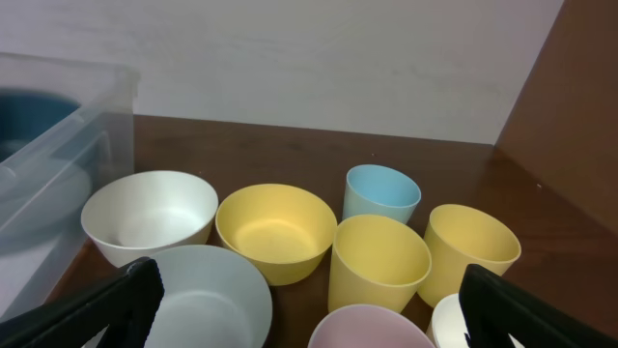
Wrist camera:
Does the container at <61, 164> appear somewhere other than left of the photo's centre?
no
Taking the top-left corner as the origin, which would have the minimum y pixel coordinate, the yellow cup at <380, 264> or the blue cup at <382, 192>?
the blue cup
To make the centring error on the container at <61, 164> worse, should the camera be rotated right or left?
right
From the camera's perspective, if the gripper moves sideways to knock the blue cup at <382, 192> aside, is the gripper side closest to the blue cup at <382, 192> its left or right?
right
